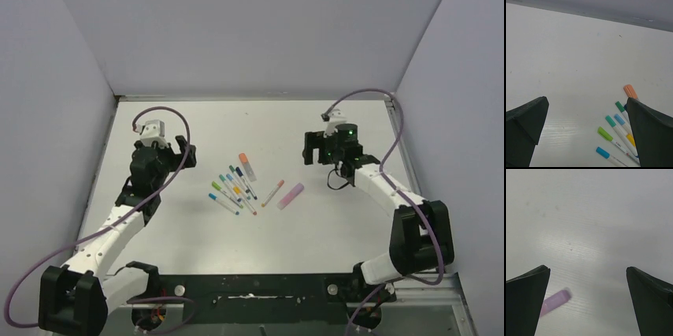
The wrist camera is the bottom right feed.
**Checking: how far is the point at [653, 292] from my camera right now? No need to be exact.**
9 centimetres

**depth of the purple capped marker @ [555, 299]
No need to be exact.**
25 centimetres

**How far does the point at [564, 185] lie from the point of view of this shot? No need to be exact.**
28 centimetres

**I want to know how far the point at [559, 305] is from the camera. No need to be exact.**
25 centimetres

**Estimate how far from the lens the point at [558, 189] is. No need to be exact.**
29 centimetres

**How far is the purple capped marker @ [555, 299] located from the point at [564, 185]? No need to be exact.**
23 centimetres

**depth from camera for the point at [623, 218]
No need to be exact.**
27 centimetres

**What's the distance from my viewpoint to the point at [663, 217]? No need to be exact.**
26 centimetres

